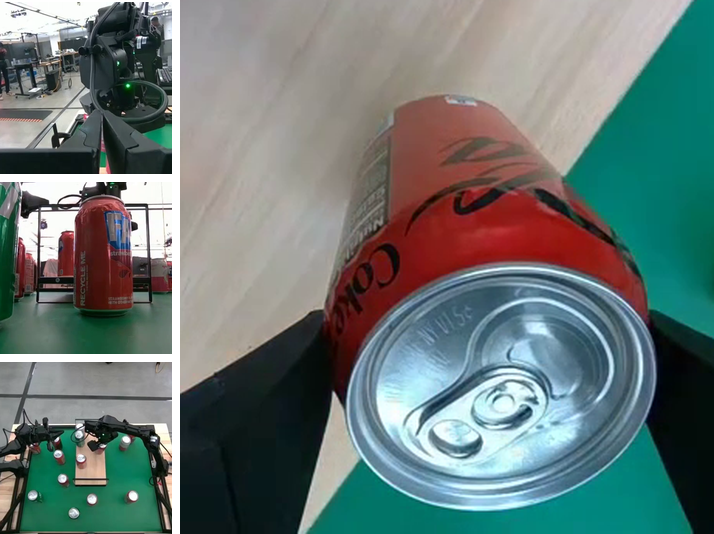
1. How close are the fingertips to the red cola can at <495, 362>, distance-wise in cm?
1.9 cm
